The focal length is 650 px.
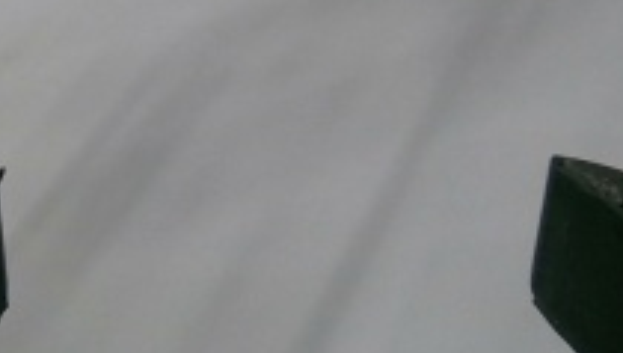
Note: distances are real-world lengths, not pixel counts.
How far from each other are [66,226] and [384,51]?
0.543 feet

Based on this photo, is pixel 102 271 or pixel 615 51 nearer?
pixel 102 271

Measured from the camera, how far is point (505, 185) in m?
0.26

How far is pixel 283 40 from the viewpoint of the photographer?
1.049ft

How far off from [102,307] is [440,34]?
195 mm

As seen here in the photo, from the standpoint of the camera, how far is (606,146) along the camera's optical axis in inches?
10.63

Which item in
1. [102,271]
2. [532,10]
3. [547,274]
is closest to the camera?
[547,274]

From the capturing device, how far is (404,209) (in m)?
0.26

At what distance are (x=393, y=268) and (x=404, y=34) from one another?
120 mm

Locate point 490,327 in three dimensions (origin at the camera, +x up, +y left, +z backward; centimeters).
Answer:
(-5.1, -6.0, -23.5)

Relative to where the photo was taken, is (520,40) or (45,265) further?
(520,40)

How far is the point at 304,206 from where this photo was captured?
0.27 meters

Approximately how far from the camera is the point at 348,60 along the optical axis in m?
0.31

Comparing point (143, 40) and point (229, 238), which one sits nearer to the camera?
point (229, 238)

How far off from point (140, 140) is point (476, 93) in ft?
0.49

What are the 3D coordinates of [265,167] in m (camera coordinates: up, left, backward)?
(0.004, 0.021, -0.279)

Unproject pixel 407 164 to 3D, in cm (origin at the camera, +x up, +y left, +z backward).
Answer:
(0.5, -3.8, -27.3)

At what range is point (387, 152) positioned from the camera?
278 mm

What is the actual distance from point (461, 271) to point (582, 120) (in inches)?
3.32

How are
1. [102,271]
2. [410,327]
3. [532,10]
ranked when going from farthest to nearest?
[532,10] → [102,271] → [410,327]

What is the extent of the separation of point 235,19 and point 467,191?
0.15m

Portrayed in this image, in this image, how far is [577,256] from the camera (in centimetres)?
9.6

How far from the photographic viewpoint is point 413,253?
252mm
